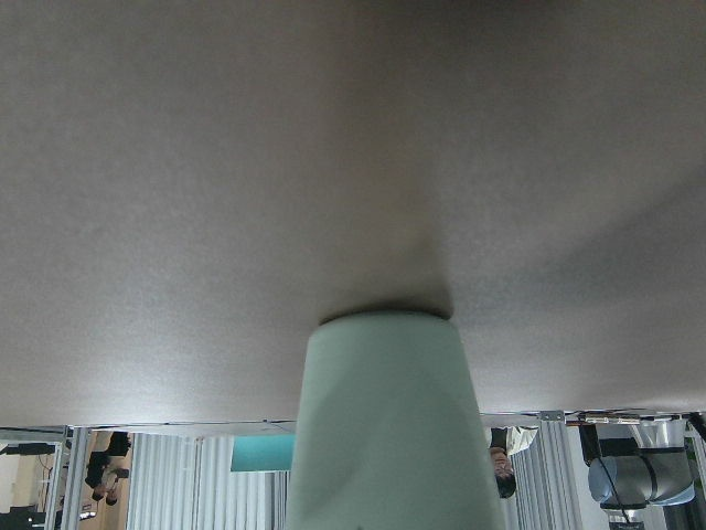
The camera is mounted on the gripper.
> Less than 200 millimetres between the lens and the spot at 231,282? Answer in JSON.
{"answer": true}
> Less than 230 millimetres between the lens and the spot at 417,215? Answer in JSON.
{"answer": true}
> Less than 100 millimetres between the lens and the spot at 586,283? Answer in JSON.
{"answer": false}
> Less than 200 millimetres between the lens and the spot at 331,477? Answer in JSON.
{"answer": true}
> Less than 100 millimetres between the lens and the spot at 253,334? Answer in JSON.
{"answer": false}
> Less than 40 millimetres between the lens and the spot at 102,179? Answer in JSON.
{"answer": false}
